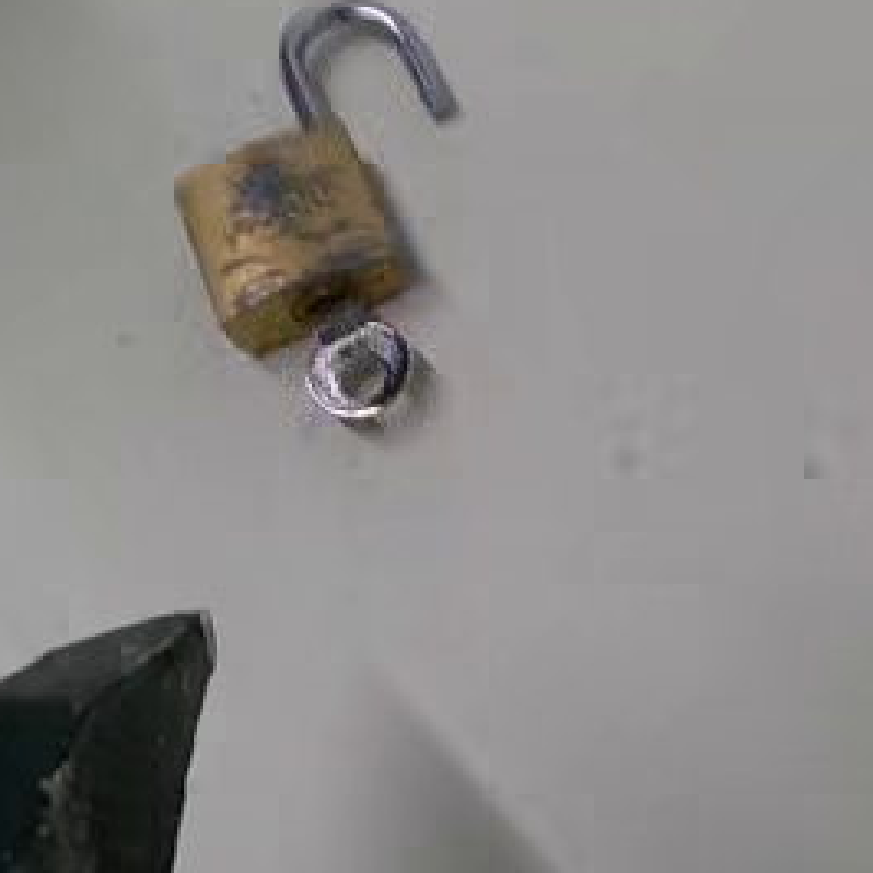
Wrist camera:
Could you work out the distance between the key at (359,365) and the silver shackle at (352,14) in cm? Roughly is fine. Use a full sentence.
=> In the real scene, the key at (359,365) and the silver shackle at (352,14) are separated by 6 cm, point to point.
